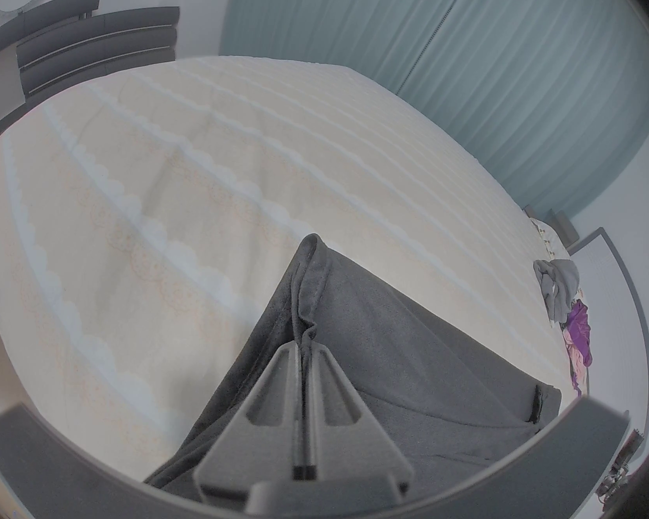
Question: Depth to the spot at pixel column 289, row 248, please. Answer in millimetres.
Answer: Estimated at 151 millimetres.

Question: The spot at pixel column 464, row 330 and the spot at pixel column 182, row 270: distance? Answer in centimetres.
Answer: I'd say 26.4 centimetres.

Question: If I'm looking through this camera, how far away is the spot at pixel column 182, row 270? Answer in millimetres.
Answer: Somewhere near 109 millimetres.

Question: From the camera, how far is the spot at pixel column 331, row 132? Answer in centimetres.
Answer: Somewhere near 27.2 centimetres.

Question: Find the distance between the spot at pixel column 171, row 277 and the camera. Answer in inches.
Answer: It's roughly 4.1 inches from the lens.

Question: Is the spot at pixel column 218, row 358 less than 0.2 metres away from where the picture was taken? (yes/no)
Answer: yes

